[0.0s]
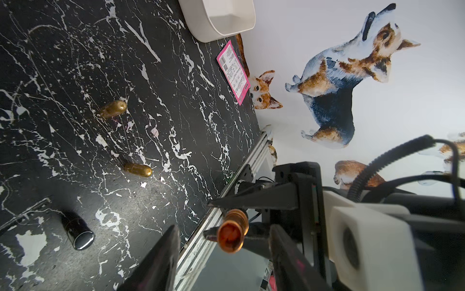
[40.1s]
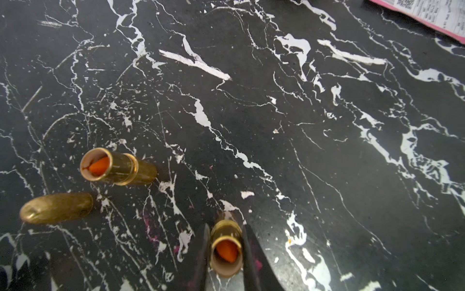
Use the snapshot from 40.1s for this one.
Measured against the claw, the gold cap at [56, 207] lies left.
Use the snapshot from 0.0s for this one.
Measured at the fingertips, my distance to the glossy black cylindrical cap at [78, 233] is 20.0 cm.
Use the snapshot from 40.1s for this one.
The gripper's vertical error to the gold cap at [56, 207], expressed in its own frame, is 0.3 cm up.
